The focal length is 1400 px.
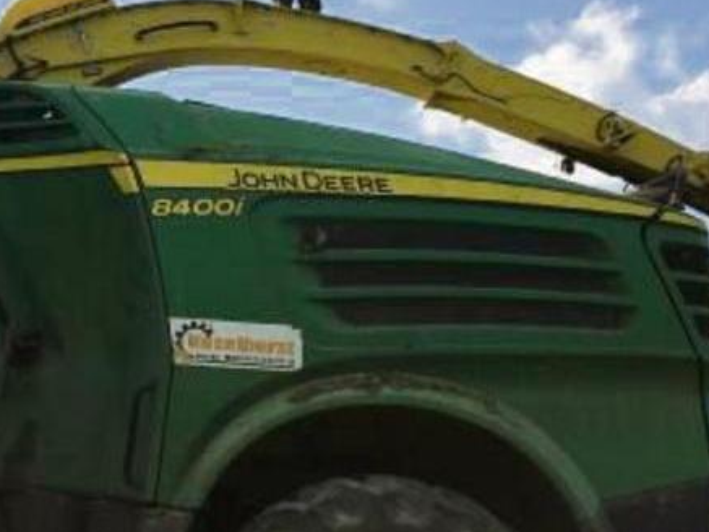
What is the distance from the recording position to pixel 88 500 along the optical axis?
3.70m

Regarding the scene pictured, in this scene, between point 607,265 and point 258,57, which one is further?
point 258,57

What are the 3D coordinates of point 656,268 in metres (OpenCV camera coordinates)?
(0.89, 0.01, 4.27)

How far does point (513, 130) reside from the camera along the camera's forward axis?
5.23 m

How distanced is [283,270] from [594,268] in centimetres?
95

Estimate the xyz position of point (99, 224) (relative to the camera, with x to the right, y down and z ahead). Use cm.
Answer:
(-71, -12, 385)

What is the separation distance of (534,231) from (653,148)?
1333 mm

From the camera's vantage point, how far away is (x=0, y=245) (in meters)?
3.90

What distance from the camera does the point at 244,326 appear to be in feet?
12.4

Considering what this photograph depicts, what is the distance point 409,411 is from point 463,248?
52 centimetres

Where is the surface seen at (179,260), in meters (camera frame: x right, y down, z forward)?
(-0.48, -0.02, 3.79)

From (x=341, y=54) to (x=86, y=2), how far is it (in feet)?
3.03

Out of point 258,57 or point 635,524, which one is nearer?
point 635,524

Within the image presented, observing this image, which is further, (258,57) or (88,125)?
(258,57)

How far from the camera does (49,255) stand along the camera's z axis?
388cm

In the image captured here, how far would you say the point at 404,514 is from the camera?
3.69m

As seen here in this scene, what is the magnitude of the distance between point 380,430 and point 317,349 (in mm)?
334

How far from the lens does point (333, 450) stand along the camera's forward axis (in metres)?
4.01

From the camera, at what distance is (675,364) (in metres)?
4.20

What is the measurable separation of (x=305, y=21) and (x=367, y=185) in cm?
117

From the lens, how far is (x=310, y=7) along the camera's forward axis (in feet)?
17.1
